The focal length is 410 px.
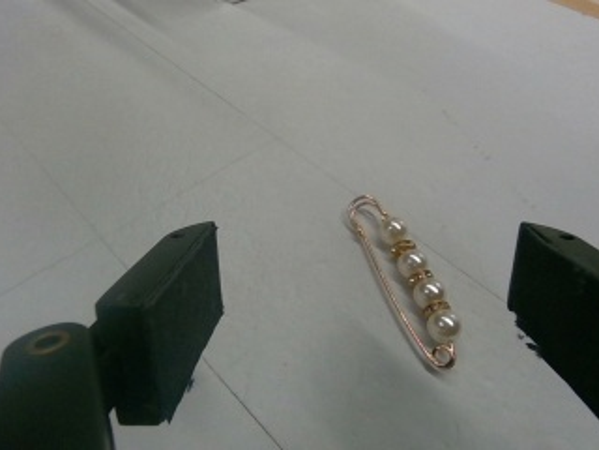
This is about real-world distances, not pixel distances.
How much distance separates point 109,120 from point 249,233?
0.345 ft

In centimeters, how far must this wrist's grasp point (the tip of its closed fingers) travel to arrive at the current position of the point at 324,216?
6.5

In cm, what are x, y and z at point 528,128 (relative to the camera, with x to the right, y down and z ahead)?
(12.9, -5.4, 21.9)

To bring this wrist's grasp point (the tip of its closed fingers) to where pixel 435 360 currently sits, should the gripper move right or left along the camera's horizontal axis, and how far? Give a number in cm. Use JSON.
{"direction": "right", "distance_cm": 2.9}

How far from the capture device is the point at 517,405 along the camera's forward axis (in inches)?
4.99

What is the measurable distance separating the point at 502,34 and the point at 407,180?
18.4cm

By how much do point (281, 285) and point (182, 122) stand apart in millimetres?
110

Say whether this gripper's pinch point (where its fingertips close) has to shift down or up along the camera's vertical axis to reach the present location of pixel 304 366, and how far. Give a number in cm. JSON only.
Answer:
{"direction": "down", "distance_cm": 4.0}

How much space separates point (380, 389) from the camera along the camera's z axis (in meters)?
0.130

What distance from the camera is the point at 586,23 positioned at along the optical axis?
1.016 ft

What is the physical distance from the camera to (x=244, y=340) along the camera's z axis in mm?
140

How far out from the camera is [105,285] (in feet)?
0.500

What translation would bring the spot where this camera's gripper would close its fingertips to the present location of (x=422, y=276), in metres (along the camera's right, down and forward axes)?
(0.029, 0.013, 0.038)

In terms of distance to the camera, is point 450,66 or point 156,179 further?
point 450,66

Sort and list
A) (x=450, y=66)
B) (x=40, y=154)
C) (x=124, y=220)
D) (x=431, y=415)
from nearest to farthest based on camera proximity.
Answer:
1. (x=431, y=415)
2. (x=124, y=220)
3. (x=40, y=154)
4. (x=450, y=66)

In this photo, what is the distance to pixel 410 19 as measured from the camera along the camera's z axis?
29.8 cm

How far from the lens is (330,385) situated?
0.429 feet

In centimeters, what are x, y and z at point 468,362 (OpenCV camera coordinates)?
(5.8, 4.7, 13.5)

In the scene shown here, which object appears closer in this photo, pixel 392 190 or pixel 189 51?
pixel 392 190

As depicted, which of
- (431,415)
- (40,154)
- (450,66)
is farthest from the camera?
(450,66)

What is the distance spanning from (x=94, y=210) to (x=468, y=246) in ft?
0.515

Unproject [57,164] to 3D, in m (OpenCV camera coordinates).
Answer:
(-0.110, -0.028, 0.192)

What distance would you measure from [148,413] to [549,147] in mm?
225

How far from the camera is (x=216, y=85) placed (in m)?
0.235

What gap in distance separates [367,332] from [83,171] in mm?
144

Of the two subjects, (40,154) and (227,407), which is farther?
(40,154)

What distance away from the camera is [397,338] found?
14.1 cm
